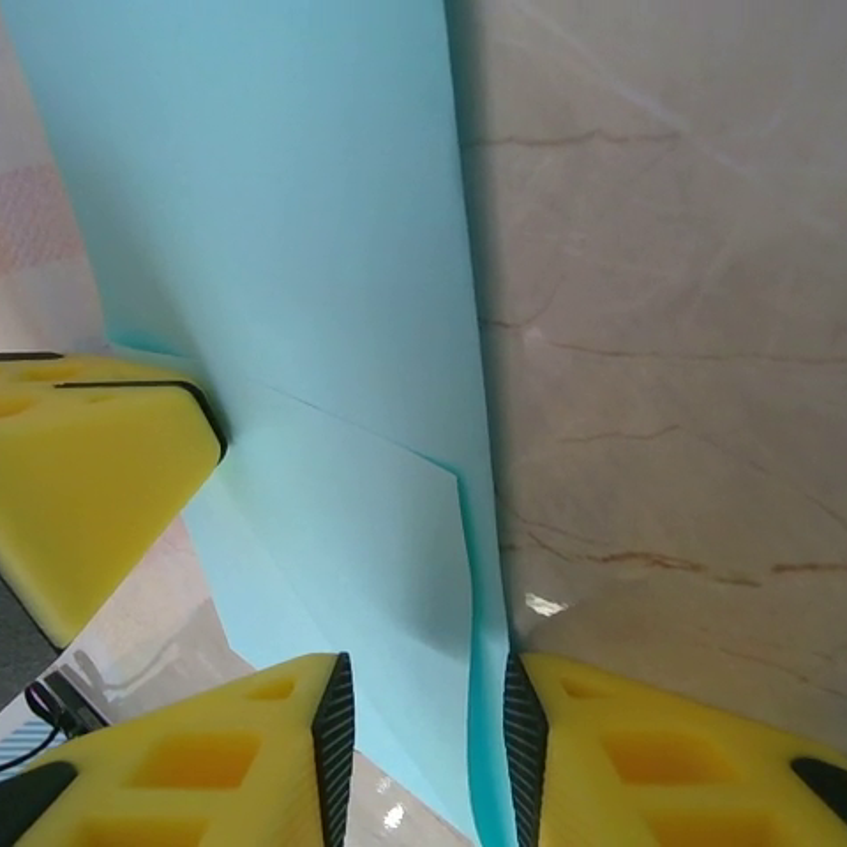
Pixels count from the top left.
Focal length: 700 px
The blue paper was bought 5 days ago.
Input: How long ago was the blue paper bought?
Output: 5 days ago.
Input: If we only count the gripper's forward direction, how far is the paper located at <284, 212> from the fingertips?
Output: ~1.8 centimetres
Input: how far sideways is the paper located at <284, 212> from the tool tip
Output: 1.7 centimetres left
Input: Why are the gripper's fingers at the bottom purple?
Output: They aren't purple; they're yellow.
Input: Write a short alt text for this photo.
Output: Yellow gripper fingers reach toward folded light blue paper on a glossy, veined surface.
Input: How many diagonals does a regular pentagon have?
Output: A regular pentagon has five diagonals.
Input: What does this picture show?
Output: A close view from a gripper shows its yellow fingers near overlapping pale blue paper on a shiny beige surface with brown veins, with another yellow piece at the left.
